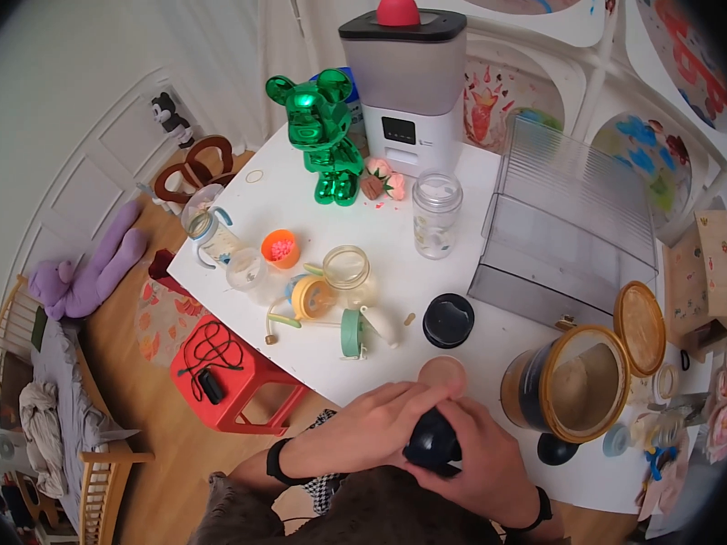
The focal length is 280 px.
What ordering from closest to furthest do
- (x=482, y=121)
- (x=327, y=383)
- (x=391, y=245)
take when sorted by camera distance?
(x=327, y=383) → (x=391, y=245) → (x=482, y=121)

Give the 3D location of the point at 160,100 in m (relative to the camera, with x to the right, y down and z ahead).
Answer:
(-1.713, -1.499, 1.557)

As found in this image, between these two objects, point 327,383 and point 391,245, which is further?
point 391,245

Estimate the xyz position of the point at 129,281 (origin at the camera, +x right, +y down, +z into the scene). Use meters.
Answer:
(-1.790, 0.070, 1.577)

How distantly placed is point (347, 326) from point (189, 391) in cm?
67.1

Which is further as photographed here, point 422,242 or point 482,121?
point 482,121

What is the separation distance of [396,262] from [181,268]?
482 millimetres

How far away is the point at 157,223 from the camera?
66.75 inches

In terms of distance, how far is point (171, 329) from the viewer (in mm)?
1311

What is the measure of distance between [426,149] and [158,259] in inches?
56.03

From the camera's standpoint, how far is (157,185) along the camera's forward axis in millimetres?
949

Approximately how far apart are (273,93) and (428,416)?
48.4 cm

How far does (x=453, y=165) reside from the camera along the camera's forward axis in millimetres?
531

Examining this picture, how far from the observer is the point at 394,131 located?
437 millimetres

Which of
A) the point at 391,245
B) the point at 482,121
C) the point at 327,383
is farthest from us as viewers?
the point at 482,121

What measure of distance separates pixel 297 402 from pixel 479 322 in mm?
799

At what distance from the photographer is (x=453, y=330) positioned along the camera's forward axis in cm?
39.0

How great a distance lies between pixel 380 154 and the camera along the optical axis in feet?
1.649

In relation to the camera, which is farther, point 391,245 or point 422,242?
point 391,245

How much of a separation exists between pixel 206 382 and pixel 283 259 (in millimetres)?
509

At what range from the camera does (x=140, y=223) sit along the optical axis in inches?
69.86

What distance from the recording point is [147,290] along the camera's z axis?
1.459 m

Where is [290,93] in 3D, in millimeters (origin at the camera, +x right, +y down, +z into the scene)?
(-109, -277, 355)
